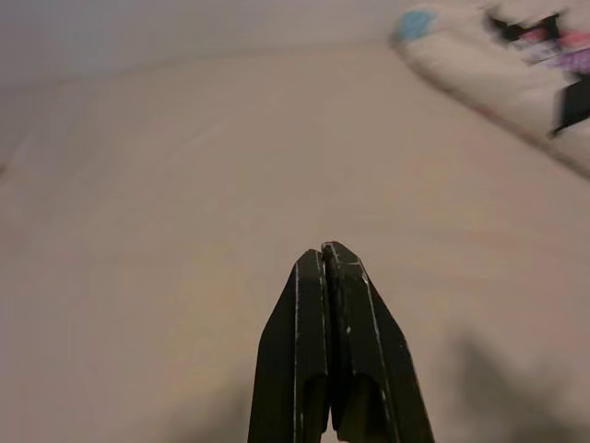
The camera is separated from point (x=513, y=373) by 40.1 cm.
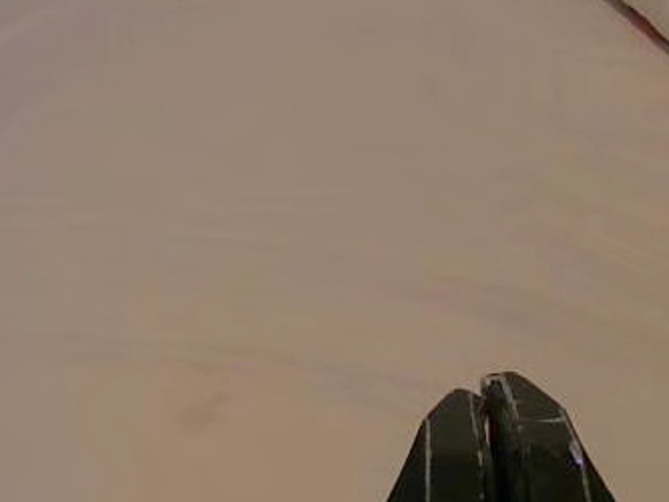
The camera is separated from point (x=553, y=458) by 7.7 cm.
